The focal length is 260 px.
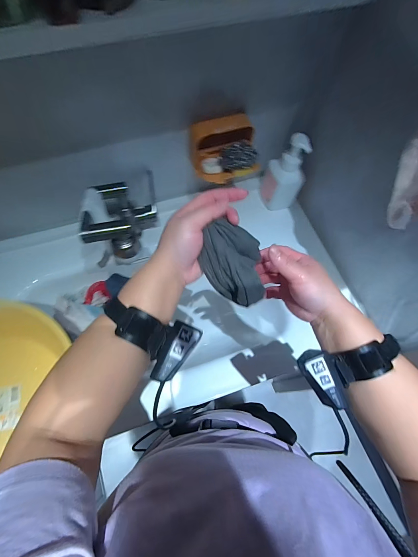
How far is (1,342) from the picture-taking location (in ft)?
1.802

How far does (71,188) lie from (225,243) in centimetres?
49.2

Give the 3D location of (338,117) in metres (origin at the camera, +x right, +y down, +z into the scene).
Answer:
(0.252, -0.309, 0.565)

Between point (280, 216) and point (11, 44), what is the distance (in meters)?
0.589

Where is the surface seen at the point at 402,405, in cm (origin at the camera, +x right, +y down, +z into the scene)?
(19.8, 13.3, 26.5)

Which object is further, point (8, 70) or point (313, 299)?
point (8, 70)

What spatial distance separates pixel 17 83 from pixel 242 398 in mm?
1294

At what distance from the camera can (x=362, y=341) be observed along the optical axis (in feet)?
0.950

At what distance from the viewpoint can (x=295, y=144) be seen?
601 millimetres

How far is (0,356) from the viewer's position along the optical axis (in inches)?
21.64

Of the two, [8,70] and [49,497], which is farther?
[8,70]

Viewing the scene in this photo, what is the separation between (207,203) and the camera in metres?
0.290

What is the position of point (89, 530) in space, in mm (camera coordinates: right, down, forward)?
(-88, 187, 166)

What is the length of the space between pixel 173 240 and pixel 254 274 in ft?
0.317

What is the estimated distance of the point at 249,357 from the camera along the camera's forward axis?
54.7cm

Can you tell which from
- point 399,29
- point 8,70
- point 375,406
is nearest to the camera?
point 375,406

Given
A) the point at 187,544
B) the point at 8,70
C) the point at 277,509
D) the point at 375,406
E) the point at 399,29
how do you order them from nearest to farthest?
the point at 187,544 → the point at 277,509 → the point at 375,406 → the point at 399,29 → the point at 8,70

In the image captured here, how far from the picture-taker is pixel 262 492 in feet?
0.659

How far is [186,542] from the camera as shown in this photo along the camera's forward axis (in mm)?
155

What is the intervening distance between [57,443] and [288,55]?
687mm

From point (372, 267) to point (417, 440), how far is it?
1.289 ft

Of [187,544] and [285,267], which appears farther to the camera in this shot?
[285,267]

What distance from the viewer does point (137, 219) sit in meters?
0.598
